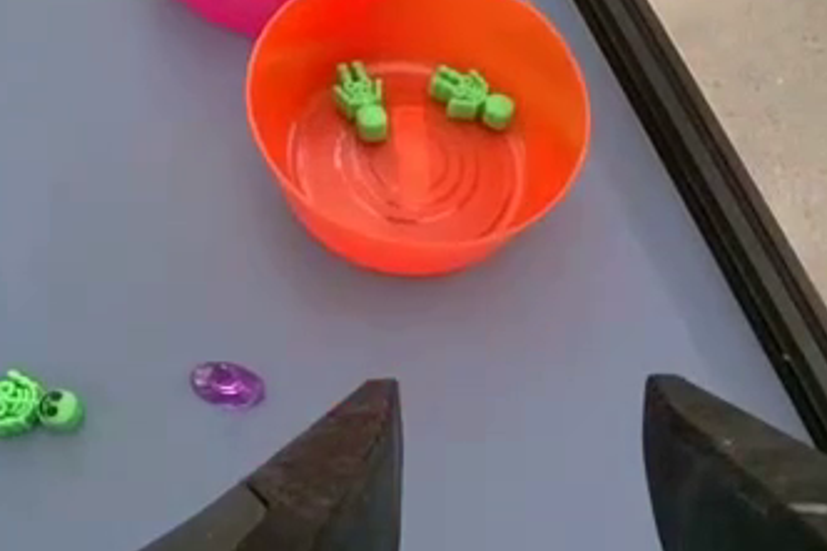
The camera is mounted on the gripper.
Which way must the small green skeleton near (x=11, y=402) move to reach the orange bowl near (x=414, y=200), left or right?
right
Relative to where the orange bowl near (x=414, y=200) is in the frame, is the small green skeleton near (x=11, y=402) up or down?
down
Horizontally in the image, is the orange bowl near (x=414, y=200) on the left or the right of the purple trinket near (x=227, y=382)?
right
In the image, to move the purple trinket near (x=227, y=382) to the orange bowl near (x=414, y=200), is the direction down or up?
up
